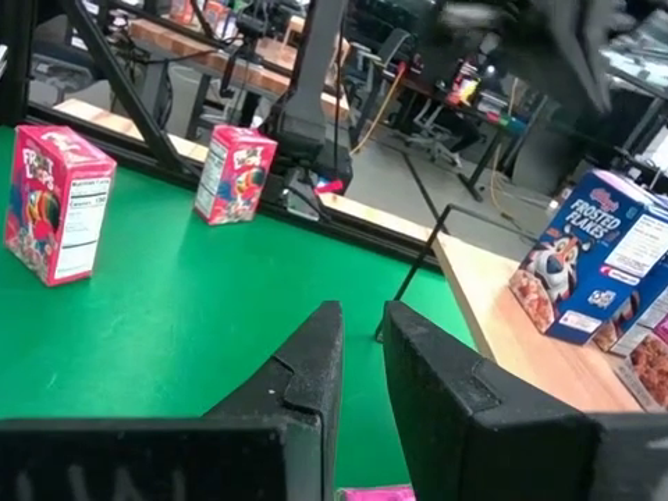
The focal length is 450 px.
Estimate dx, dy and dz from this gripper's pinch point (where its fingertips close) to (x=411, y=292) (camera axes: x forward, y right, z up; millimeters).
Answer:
(540, 101, -43)

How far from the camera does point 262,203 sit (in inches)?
26.26

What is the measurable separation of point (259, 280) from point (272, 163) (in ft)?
0.664

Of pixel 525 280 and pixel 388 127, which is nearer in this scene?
pixel 525 280

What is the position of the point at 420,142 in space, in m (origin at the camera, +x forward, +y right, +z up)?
(4.443, 0.852, 1.061)

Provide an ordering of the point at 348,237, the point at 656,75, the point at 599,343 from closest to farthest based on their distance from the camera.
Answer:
the point at 599,343, the point at 348,237, the point at 656,75

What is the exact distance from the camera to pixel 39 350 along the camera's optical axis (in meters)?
0.340

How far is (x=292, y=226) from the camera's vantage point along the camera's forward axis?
2.239 feet

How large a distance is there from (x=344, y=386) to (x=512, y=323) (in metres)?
0.173

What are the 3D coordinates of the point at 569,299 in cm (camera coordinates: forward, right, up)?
(34.5, 18.0, -3.8)

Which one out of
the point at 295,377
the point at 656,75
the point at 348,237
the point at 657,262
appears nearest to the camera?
the point at 295,377

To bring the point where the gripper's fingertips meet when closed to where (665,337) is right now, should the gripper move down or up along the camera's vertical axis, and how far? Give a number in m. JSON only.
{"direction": "down", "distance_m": 0.044}

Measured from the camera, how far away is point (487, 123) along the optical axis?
4078mm

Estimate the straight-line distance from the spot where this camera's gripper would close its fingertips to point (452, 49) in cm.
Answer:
26.1

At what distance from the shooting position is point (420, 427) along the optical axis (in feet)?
0.255

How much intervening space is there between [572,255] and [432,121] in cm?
425.0

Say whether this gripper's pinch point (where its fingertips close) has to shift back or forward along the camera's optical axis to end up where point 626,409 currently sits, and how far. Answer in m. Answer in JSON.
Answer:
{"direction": "forward", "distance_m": 0.205}

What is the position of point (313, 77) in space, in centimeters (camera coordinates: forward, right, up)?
(60.5, -2.7, 23.3)

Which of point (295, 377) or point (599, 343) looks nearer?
point (295, 377)

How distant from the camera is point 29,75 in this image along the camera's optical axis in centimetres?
59.1

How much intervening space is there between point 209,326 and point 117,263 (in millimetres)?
120

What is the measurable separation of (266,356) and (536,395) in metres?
0.389

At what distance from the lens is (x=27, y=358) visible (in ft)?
1.085

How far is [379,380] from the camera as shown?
467mm

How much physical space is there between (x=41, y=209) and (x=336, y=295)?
0.330 meters

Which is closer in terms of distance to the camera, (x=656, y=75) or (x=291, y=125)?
(x=291, y=125)

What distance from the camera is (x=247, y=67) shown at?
60.34 inches
